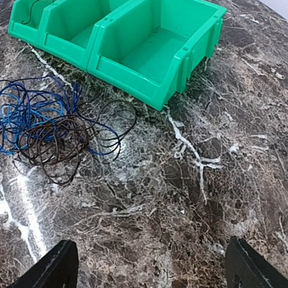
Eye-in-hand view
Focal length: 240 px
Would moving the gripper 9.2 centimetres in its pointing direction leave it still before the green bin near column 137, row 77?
Yes.
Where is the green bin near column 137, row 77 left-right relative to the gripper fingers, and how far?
Left 17 millimetres.
